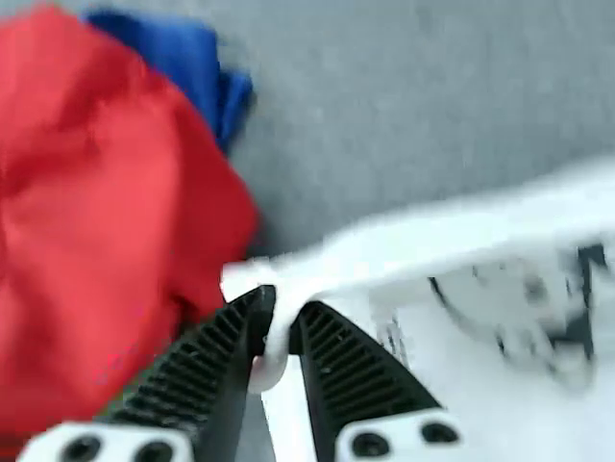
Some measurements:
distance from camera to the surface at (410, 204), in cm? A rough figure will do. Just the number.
23
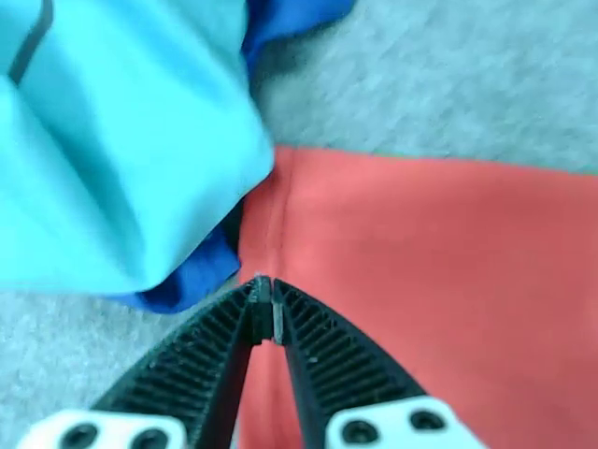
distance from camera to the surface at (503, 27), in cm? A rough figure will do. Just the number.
19
